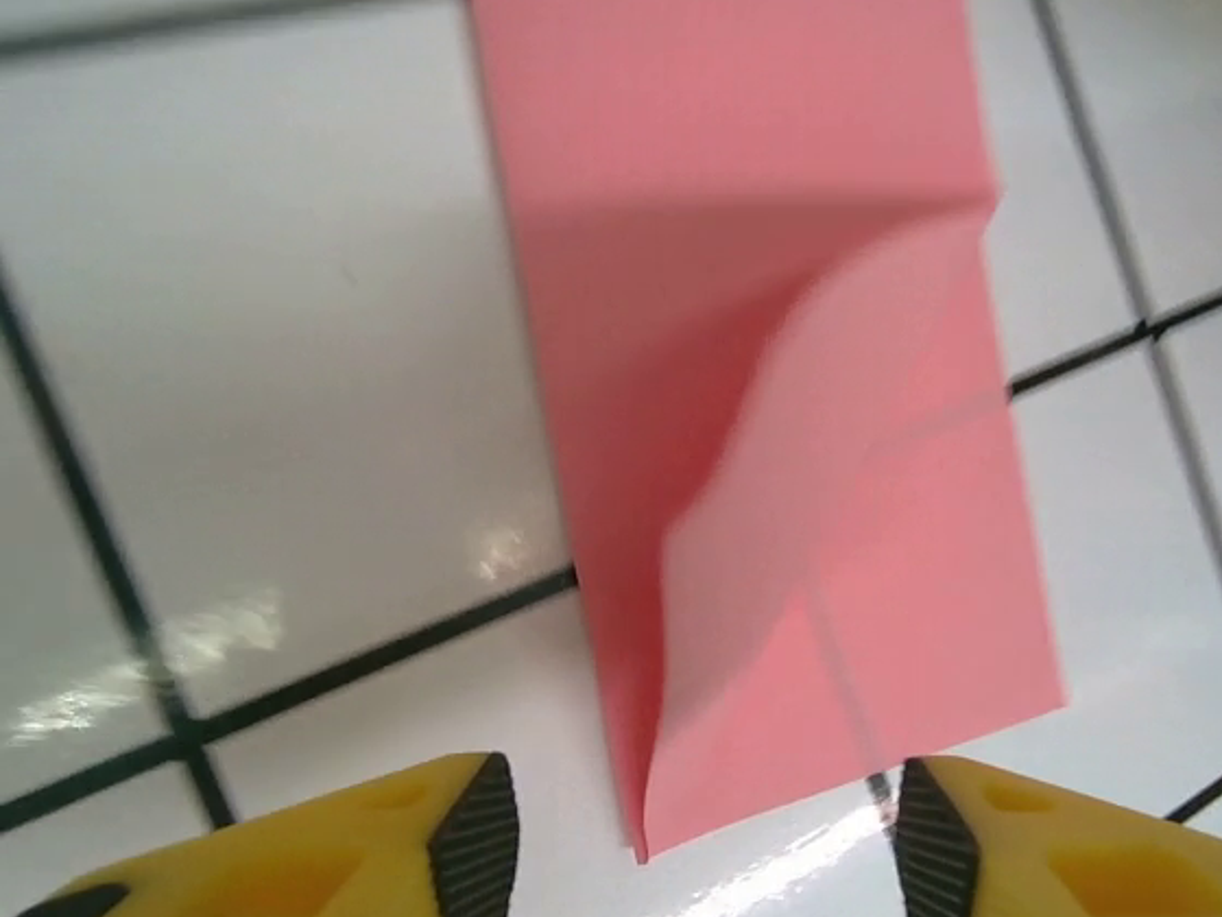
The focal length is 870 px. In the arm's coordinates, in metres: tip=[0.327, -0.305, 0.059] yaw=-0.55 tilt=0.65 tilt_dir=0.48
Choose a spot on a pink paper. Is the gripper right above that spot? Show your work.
Pink paper: at (749, 184)
Where the gripper would land: (587, 709)
Offset right in the image ≈ 0.029 m
Offset up in the image ≈ 0.094 m
Image right, in the arm's axes = (cos(yaw), sin(yaw)) = (cos(-0.55), sin(-0.55)) = (0.853, -0.523)
Image up, in the arm's axes = (-sin(yaw), cos(yaw)) = (0.523, 0.853)
Move = offset right × image right + offset up × image up = 0.029 × (0.853, -0.523) + 0.094 × (0.523, 0.853) = (0.074, 0.065) m
Goal = tip + move = (0.327, -0.305) + (0.074, 0.065) = (0.401, -0.240) m
Distance to move = √(0.074² + 0.065²) = 0.098 m
Lined up (within 0.02 m)? 0.098 ≥ 0.02, so no
